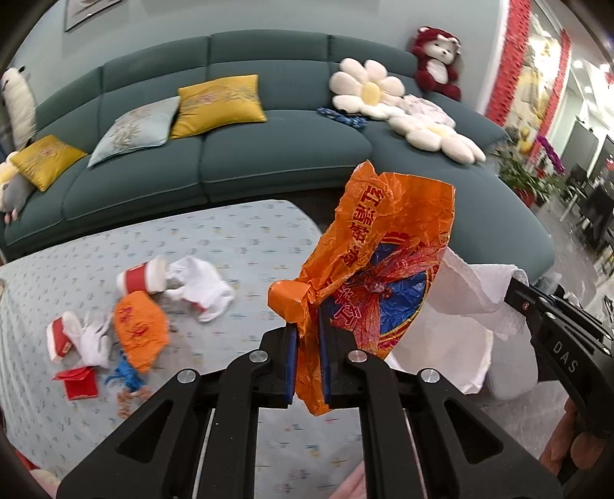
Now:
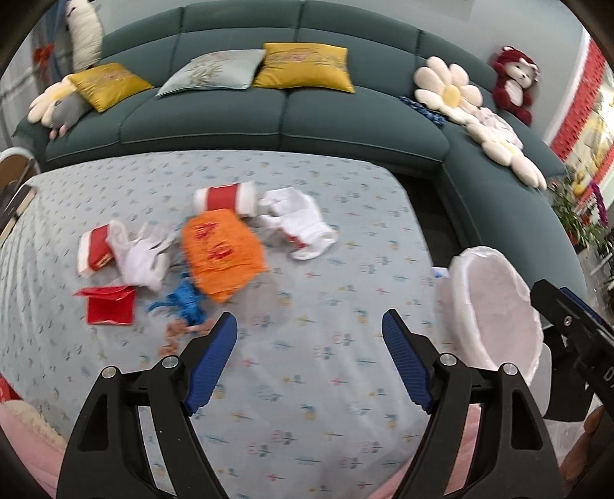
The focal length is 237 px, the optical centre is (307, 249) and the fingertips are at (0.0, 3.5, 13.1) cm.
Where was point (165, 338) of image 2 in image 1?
[118, 404]
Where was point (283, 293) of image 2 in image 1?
[196, 354]
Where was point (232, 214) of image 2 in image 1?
[144, 295]
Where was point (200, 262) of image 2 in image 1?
[127, 342]
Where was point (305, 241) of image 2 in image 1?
[204, 305]
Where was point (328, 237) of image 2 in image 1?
[226, 295]
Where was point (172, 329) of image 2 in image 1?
[120, 397]
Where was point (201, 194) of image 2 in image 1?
[120, 278]
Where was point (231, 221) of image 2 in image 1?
[143, 301]
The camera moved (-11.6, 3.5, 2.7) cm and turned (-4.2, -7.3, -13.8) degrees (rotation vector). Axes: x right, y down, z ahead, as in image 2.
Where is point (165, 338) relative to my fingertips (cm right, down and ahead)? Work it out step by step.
Same point in image 1: (118, 404)
Lens distortion: too large to triangulate
Estimated depth: about 22.6 cm
Right of the camera: about -16.6 cm
Down from the camera: about 10.3 cm
From the fingertips = (right, down, depth) - fingertips = (-16.6, 10.3, 22.6) - (0.0, 3.5, 13.1) = (-16.6, 6.8, 9.5) cm
Would the fingertips close on that exact spot? no
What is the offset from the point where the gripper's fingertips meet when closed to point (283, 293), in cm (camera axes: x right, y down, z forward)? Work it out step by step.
Same point in image 1: (196, 354)
Lens distortion: too large to triangulate
Estimated depth: about 28.3 cm
Right of the camera = (x - centre x) * depth / focal length = (283 - 307) * 28.3 / 237 = -2.9 cm
Down from the camera = (y - centre y) * depth / focal length = (293 - 249) * 28.3 / 237 = 5.3 cm
From the fingertips = (right, down, depth) - fingertips = (-2.9, 5.3, 28.3) - (0.0, 3.5, 13.1) = (-2.9, 1.8, 15.2) cm
Would the fingertips close on that exact spot? no
